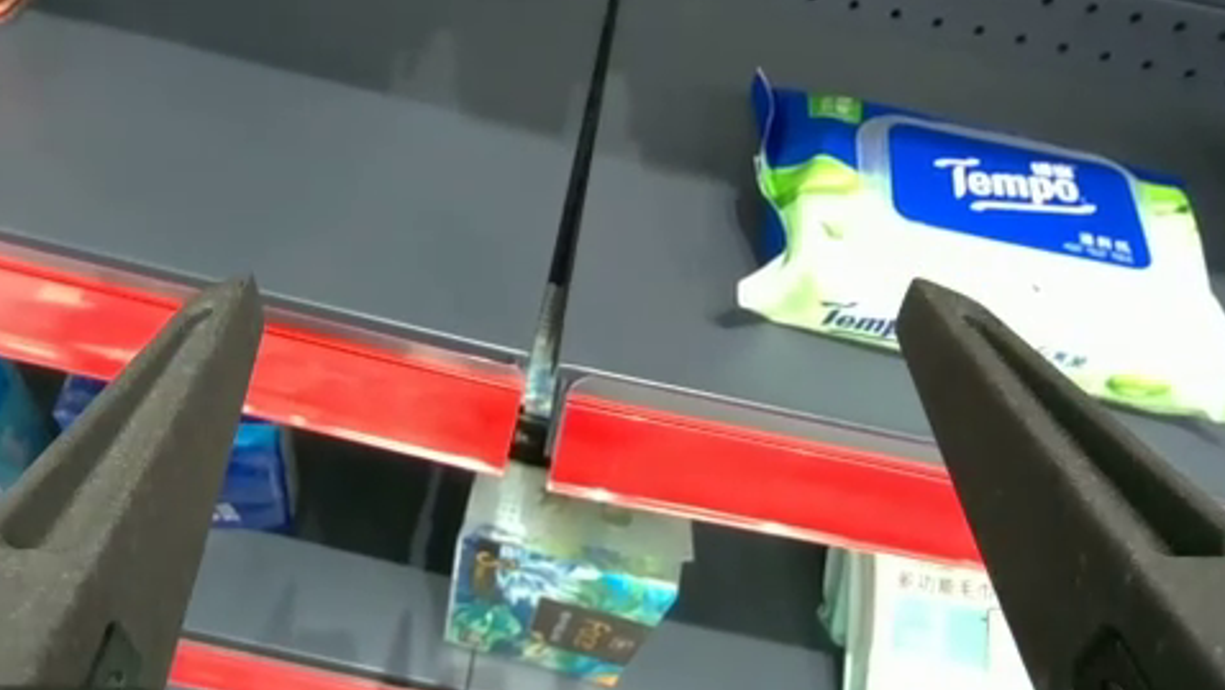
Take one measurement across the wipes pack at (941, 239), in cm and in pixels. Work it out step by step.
True size ≈ 17.0 cm
Opposite edges: (767, 198), (1218, 305)
Apparent size = √((1218 − 767)² + (305 − 198)²) = 464 px
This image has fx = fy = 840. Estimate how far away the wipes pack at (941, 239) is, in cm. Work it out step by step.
Distance from the camera = focal length × true size / apparent size = 840 × 17.0 / 464 = 30.8 cm
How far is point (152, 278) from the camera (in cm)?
31.0
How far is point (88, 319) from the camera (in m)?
0.310
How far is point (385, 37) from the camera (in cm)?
42.9
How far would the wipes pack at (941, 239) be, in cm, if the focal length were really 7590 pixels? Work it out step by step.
Distance from the camera = focal length × true size / apparent size = 7590 × 17.0 / 464 = 278.1 cm
